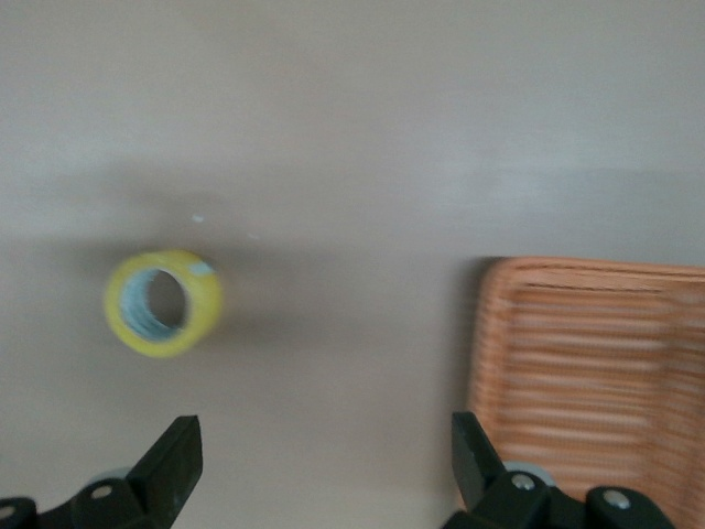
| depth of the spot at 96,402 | 50.4 cm. |
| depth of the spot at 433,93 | 44.0 cm. |
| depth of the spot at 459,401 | 47.7 cm. |
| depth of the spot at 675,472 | 44.5 cm. |
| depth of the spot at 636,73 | 42.6 cm. |
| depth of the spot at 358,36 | 43.7 cm. |
